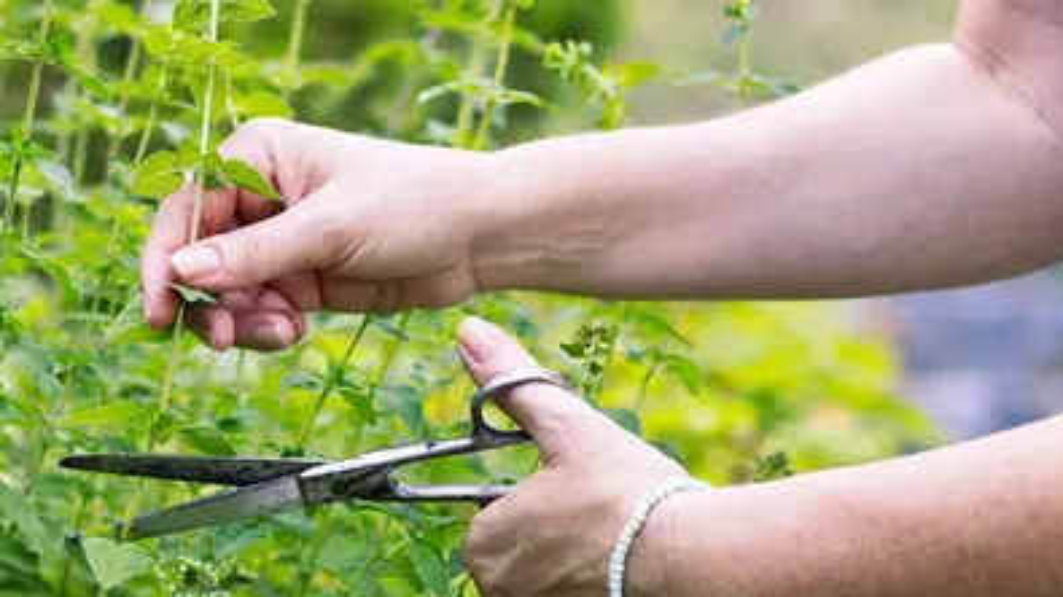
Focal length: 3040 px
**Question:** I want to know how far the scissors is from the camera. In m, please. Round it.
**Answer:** 1.04 metres

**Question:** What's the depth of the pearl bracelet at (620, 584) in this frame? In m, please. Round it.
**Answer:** 1.01 metres

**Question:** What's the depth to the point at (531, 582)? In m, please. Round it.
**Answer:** 1.04 metres

